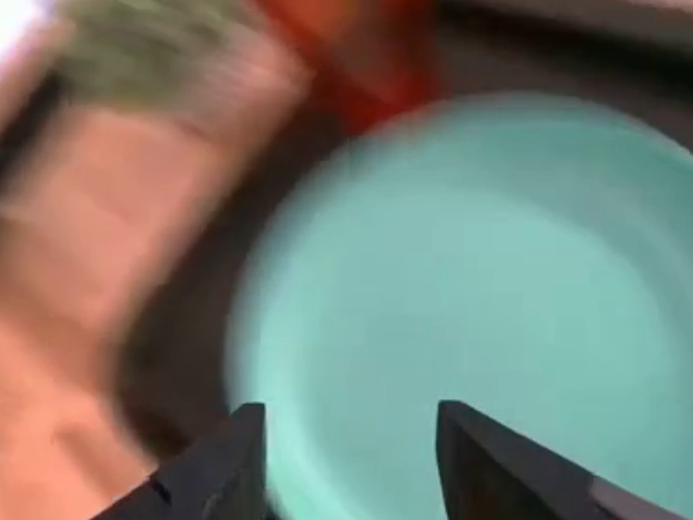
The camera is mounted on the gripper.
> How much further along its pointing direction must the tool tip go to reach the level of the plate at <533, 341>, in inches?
7.3
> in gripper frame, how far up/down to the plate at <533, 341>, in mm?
down 60
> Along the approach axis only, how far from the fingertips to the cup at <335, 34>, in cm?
25.7
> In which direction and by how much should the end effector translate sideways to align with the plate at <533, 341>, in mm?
right 106
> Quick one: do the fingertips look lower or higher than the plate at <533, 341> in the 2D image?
lower
